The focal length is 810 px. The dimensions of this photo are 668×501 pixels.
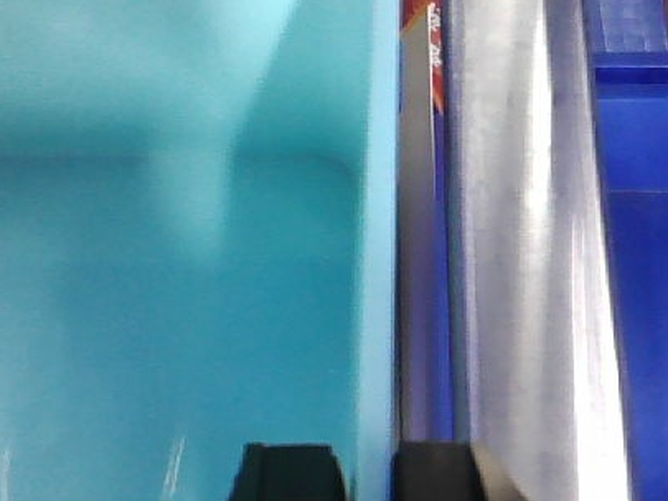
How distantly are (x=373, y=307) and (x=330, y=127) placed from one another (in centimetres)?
14.0

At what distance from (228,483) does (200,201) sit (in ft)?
0.264

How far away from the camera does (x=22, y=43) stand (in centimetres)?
22.0

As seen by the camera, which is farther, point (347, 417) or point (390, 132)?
point (347, 417)

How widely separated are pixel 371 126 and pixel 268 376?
9.8 cm

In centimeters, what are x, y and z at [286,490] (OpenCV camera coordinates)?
(-0.6, 2.9, 10.0)

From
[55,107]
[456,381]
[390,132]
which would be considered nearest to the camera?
[390,132]

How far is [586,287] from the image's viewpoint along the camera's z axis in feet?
0.631

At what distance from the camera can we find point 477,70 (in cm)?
21.3

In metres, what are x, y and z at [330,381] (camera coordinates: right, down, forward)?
(-0.001, 0.038, 0.235)

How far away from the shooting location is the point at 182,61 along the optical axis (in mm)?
222

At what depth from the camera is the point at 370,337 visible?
0.118 meters

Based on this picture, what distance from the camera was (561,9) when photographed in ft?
0.722

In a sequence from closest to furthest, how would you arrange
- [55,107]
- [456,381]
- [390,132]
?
[390,132] < [456,381] < [55,107]

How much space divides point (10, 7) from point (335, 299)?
11.4cm

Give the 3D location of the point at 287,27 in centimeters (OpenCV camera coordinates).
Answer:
(-1.2, -5.7, 21.3)

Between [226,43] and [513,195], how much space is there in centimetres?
8.4

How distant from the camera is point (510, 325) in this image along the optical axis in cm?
19.0

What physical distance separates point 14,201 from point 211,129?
5.8cm

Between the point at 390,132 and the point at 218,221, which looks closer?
the point at 390,132

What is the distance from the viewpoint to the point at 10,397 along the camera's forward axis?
0.207m

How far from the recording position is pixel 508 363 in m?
0.187
